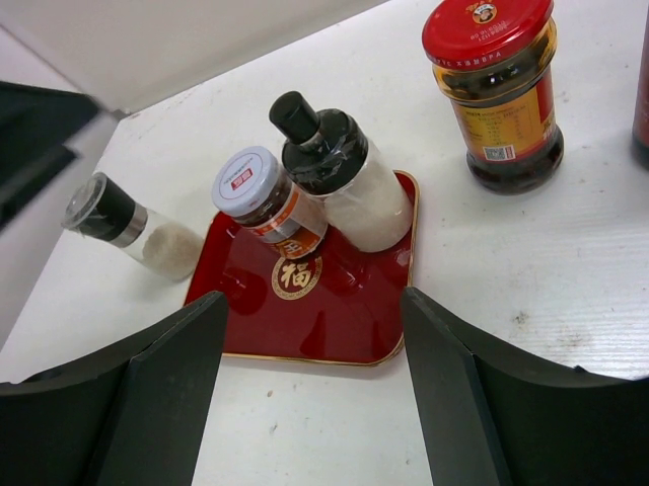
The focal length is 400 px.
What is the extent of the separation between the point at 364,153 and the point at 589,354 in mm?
181

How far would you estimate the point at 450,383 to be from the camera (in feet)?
0.293

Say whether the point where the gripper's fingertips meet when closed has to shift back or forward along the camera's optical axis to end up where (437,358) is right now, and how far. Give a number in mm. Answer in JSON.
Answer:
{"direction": "back", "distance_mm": 49}

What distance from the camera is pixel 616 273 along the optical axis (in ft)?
0.791

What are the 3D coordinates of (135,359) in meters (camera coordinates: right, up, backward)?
(-0.040, -0.024, -0.083)

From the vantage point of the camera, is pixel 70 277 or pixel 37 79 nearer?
pixel 70 277

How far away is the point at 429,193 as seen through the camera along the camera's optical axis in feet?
1.108

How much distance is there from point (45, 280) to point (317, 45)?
1.845 ft

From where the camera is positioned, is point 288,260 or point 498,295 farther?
point 288,260

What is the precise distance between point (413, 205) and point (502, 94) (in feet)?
0.398

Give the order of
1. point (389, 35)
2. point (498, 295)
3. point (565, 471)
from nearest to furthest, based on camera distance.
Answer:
point (565, 471)
point (498, 295)
point (389, 35)

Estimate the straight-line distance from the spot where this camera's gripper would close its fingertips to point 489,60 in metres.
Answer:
0.152

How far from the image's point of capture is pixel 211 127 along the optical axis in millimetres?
589

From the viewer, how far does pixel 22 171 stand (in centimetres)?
18.8

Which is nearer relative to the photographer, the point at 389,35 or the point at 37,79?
the point at 389,35

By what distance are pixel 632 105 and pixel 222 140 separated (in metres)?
0.458

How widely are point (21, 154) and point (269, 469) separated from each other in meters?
0.258

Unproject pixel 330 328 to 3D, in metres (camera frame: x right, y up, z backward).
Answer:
(0.003, -0.066, -0.323)

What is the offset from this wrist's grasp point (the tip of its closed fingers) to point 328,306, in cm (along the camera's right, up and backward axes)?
(0.6, -3.1, -18.5)

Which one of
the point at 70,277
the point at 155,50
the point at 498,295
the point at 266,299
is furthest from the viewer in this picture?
the point at 155,50

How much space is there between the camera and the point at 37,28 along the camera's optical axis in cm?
69.6

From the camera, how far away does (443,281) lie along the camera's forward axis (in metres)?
0.295

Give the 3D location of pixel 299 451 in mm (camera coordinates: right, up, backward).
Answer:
(-19, -150, -290)

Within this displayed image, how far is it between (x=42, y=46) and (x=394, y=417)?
88.5cm

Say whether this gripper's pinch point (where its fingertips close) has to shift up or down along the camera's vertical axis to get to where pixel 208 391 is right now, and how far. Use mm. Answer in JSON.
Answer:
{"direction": "down", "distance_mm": 26}

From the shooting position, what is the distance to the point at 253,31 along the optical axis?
629 millimetres

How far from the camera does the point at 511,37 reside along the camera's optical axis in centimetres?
19.3
